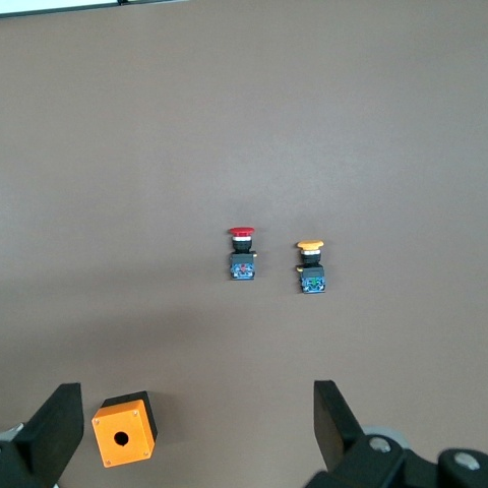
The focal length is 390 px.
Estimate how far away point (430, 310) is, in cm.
61.8
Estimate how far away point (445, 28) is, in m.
0.58
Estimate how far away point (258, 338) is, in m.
0.62
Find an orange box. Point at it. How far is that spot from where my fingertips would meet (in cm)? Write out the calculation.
Where the fingertips would meet: pixel (198, 388), depth ≈ 16.4 cm
Orange box: pixel (123, 422), depth ≈ 57.2 cm
Ahead = object depth - fingertip depth = 57.2 - 16.4 = 40.8 cm
Right of the fingertips ≈ -13.6 cm
Down from the fingertips ≈ 19.9 cm
Straight-line distance = √(ahead² + right² + down²) = √(40.8² + (-13.6)² + 19.9²) = 47.4 cm
